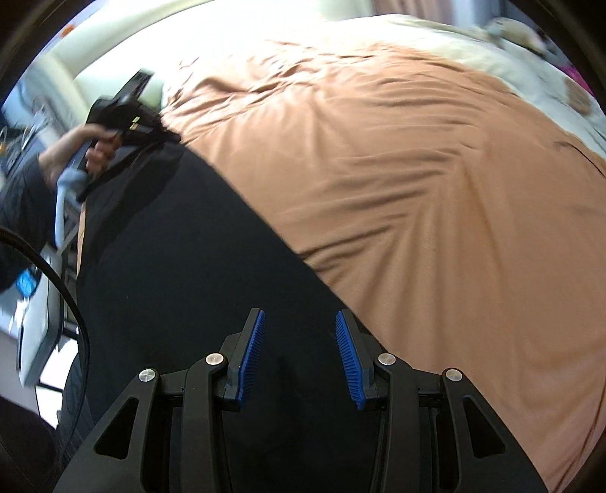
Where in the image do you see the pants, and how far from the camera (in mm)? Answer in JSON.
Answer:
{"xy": [197, 266], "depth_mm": 197}

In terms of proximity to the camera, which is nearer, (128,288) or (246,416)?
(246,416)

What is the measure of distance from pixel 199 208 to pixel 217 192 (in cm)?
2.7

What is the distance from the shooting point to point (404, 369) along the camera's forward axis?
73mm

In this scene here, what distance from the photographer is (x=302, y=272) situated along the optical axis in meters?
0.188

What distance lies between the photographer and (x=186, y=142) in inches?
12.76

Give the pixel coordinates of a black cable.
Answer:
[72,303]

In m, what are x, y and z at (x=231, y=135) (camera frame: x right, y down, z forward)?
(-0.104, -0.182, 0.308)

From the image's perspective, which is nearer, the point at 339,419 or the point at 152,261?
the point at 339,419

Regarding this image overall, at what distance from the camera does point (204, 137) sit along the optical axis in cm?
31.9

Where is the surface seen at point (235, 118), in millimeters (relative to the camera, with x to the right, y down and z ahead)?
(-108, -230, 333)

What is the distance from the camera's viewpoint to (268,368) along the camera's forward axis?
0.492 ft

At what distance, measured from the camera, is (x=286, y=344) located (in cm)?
15.8

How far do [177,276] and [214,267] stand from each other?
0.122ft

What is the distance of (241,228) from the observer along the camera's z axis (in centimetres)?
21.6

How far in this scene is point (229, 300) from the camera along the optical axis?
0.586 ft

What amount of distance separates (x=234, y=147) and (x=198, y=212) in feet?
0.398

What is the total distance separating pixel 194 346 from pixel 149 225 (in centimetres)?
15.3

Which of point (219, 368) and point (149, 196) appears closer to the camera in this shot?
point (219, 368)
